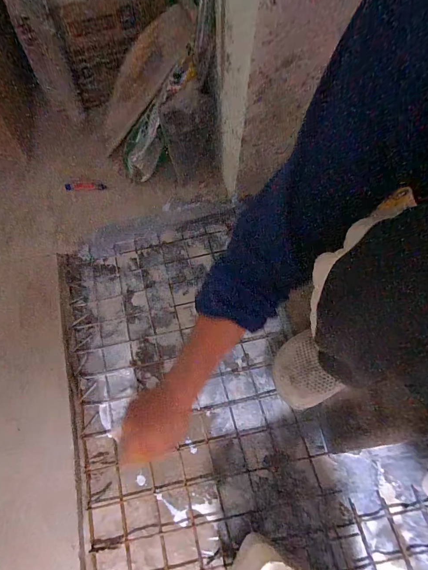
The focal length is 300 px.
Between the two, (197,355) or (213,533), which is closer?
(213,533)

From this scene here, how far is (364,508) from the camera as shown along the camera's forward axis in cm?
48.9

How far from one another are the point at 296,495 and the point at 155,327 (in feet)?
1.276

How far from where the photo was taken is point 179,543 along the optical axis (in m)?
0.439

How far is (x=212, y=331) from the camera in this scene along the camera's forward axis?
614 millimetres

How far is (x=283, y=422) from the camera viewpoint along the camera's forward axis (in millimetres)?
538

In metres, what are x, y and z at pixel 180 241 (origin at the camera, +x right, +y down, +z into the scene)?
(-0.084, -0.098, 0.716)

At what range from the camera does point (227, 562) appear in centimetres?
43.1

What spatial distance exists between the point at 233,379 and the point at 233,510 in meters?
0.213

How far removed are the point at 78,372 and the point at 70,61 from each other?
0.658 metres

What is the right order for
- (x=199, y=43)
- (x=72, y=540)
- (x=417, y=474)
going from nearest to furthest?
1. (x=72, y=540)
2. (x=417, y=474)
3. (x=199, y=43)

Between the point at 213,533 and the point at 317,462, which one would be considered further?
the point at 317,462

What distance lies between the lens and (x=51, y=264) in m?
0.660

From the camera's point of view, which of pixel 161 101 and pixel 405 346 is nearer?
pixel 405 346

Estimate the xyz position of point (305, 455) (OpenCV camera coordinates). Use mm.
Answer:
(155, 299, 518)

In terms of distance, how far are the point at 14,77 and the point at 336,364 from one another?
0.861 meters

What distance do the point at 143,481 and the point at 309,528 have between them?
0.908 ft

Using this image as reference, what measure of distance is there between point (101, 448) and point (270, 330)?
388 mm

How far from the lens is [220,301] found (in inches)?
25.32

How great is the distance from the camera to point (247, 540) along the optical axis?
0.418 m

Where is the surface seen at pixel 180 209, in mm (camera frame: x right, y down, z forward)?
(-86, -175, 731)

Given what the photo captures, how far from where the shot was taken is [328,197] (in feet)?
1.725

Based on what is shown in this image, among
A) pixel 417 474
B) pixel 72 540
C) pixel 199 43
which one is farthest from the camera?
pixel 199 43
